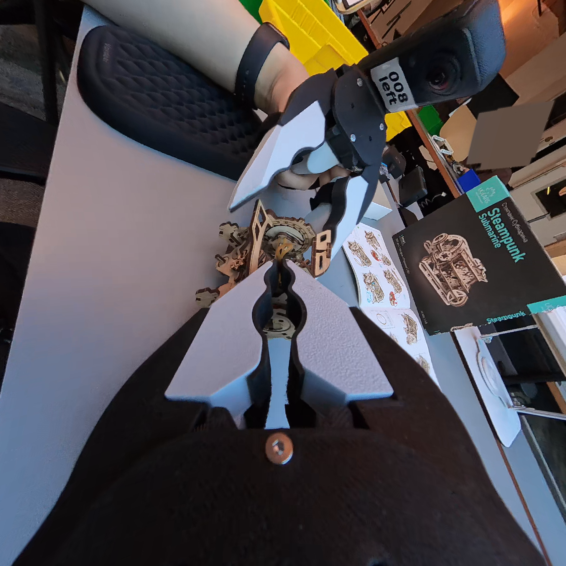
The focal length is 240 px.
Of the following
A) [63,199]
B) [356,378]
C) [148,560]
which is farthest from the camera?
[63,199]

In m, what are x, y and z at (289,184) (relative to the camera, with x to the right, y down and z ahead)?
(0.007, -0.103, 0.247)

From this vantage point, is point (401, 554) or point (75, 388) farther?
point (75, 388)

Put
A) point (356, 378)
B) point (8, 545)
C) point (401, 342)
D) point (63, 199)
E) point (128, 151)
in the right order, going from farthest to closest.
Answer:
point (401, 342), point (128, 151), point (63, 199), point (8, 545), point (356, 378)

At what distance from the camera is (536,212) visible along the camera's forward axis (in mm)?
3402

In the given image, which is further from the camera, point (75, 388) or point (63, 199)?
point (63, 199)

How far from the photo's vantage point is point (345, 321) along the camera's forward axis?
88 millimetres

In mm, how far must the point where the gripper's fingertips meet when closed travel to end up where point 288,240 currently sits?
18

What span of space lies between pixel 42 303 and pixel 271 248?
130mm

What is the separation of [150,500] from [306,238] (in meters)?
0.15

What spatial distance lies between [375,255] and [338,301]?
32.5cm

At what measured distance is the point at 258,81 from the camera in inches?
9.70

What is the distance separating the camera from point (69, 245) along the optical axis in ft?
0.47

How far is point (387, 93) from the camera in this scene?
0.19 meters

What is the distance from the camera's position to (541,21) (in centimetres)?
433.1

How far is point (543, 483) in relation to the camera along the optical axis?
17.96 inches

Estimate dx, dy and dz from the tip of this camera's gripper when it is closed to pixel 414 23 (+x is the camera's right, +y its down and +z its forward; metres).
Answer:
(2.630, -5.165, 4.590)

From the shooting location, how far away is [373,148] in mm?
208

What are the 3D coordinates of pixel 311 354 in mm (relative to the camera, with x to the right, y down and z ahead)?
(9, 23, 76)

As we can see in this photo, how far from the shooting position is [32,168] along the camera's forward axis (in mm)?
240

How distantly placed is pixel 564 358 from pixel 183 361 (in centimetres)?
54.2

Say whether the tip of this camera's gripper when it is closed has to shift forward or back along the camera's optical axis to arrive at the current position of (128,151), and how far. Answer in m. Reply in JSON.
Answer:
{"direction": "forward", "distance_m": 0.040}

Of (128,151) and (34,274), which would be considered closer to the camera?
(34,274)

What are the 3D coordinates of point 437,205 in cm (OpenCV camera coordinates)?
(110.4, -55.2, 169.5)

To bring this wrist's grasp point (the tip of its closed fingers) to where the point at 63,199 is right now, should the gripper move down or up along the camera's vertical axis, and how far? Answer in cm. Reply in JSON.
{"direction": "up", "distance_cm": 4.0}

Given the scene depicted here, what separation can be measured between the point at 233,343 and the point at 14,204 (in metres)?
1.06

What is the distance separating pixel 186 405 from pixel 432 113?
2602 mm
